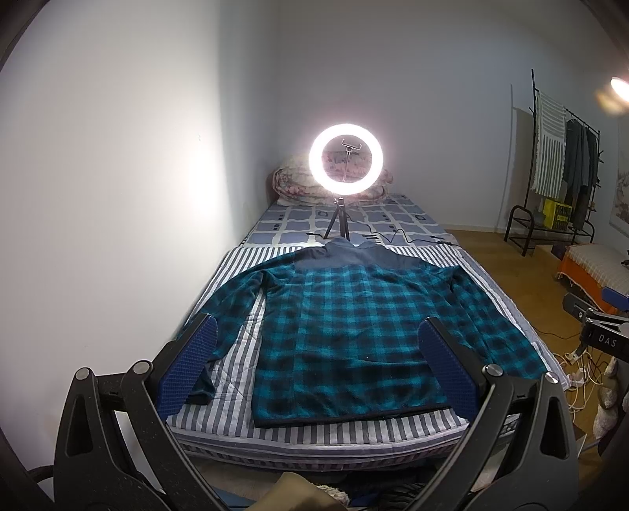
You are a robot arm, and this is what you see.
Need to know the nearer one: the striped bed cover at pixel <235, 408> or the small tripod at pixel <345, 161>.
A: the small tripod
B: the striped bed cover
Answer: B: the striped bed cover
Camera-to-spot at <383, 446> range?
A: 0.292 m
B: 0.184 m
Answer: A: 0.292 m
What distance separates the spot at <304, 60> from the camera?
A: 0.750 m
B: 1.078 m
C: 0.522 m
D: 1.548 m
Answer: D: 1.548 m
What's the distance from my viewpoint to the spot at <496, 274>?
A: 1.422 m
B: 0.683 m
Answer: A: 1.422 m
